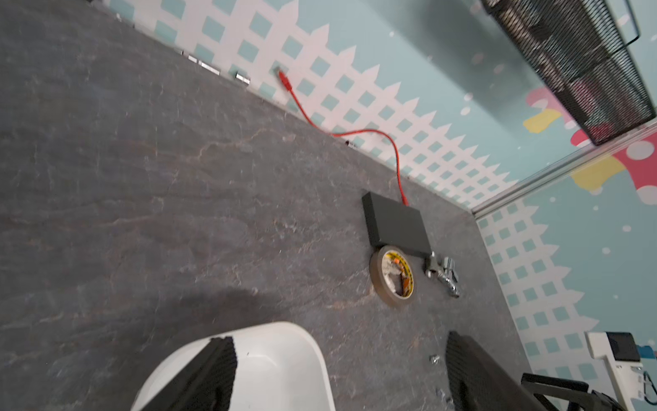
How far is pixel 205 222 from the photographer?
0.346 metres

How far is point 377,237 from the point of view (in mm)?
501

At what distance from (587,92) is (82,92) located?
0.665m

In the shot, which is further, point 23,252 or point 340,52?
point 340,52

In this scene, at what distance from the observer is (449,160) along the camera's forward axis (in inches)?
29.53

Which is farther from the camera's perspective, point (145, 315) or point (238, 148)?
point (238, 148)

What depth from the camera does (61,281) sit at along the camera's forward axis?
0.812 feet

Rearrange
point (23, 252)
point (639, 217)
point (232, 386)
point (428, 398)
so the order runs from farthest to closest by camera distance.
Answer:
point (639, 217) > point (428, 398) > point (23, 252) > point (232, 386)

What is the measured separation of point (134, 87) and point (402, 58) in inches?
16.99

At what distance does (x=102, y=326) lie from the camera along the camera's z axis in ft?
0.821

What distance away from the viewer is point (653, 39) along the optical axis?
0.491 metres

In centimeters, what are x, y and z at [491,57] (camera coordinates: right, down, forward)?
(31.5, -26.7, 52.3)

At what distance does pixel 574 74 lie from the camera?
37.3 cm

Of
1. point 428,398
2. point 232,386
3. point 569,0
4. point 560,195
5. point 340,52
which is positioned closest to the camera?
point 232,386

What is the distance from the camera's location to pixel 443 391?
1.505 ft

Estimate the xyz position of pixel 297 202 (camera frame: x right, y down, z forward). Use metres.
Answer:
(-0.049, -0.006, 0.452)

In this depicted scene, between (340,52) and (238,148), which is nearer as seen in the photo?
(238,148)

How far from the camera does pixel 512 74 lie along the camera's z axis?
554 mm

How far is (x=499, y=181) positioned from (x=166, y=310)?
89.9 centimetres

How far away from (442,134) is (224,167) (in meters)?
0.519

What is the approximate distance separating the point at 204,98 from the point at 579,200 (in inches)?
37.42

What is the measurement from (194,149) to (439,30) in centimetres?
44.3

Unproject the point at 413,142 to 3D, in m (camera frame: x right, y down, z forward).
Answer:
(0.213, -0.147, 0.691)
